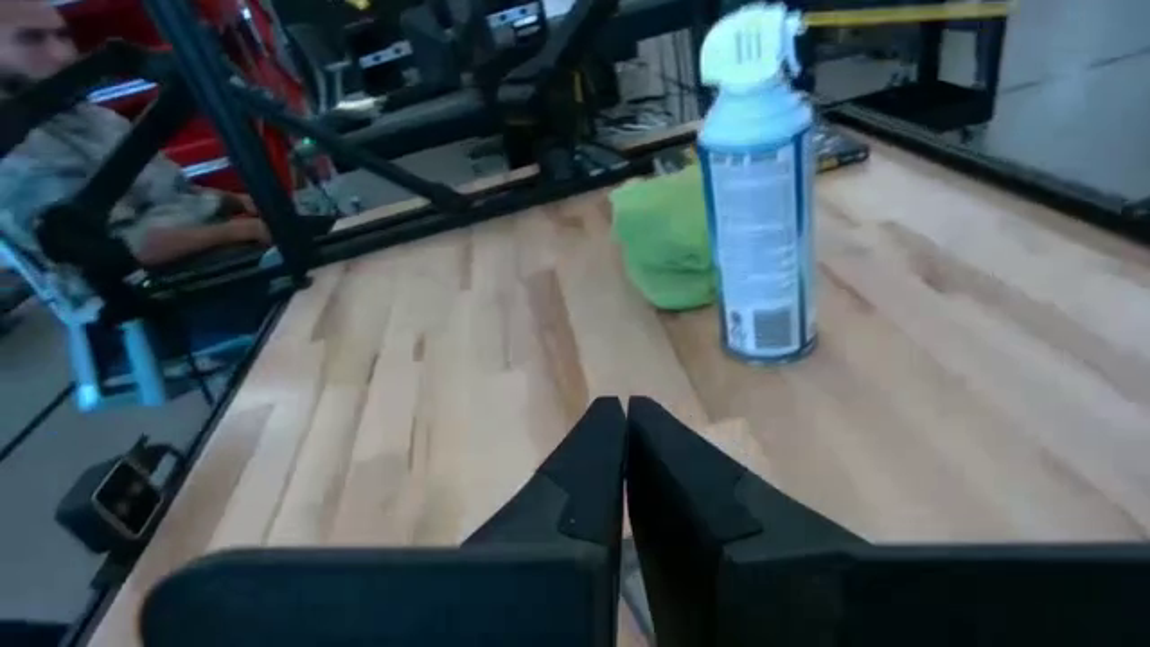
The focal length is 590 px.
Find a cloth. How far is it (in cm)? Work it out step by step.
Position in the image: (656, 205)
Edges: (653, 178), (671, 310)
Span in pixels = √((671 - 653)² + (310 - 178)²) = 133 px
Physical span ≈ 11.3 cm
Distance = focal length × physical span / span in pixels = 590 × 11.3 / 133 = 50.1 cm
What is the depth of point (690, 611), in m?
0.07
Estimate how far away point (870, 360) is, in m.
0.39
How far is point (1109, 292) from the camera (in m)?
0.39
